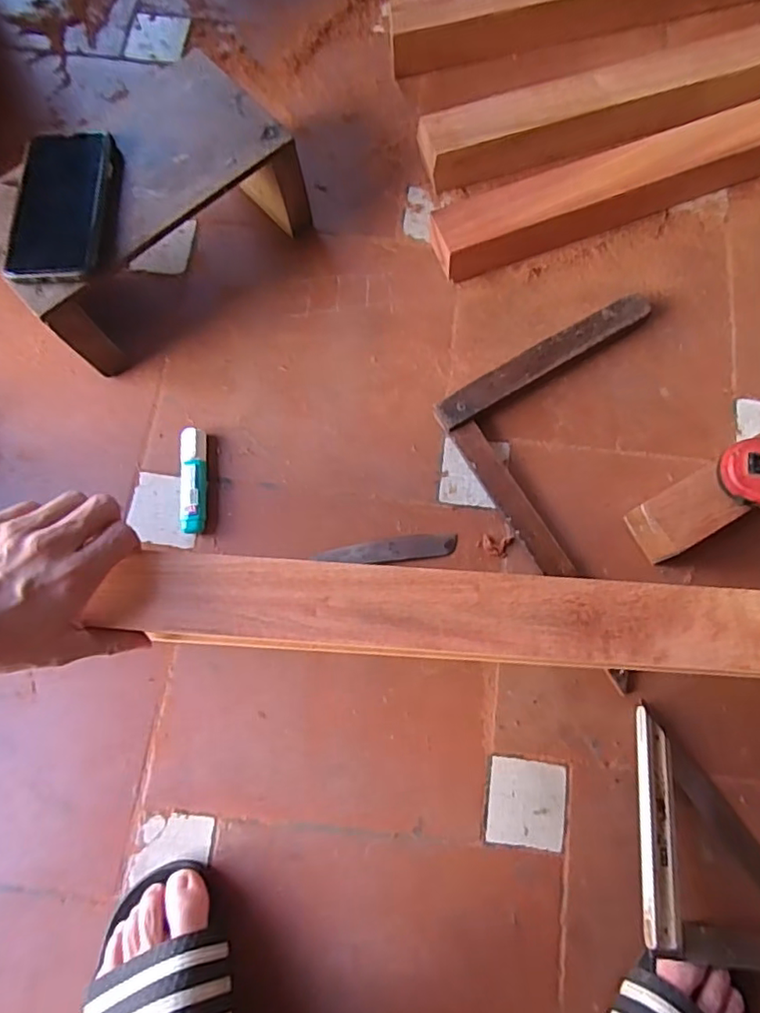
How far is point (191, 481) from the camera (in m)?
0.566
